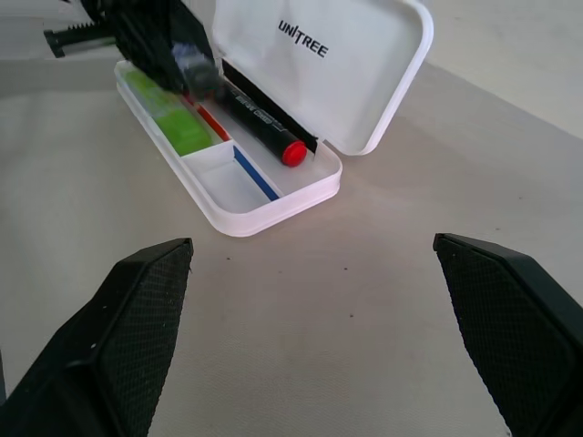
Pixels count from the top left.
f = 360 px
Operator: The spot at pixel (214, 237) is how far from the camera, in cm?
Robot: It's about 20.1cm away.
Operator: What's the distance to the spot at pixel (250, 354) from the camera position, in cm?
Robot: Close to 15.5cm.
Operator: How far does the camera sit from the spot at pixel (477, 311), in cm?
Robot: Somewhere near 8.0cm.
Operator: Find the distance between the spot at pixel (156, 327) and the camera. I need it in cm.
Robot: 7.4cm, roughly.
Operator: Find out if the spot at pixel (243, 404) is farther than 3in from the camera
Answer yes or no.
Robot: yes
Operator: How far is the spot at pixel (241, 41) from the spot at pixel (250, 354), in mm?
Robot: My estimate is 252mm.
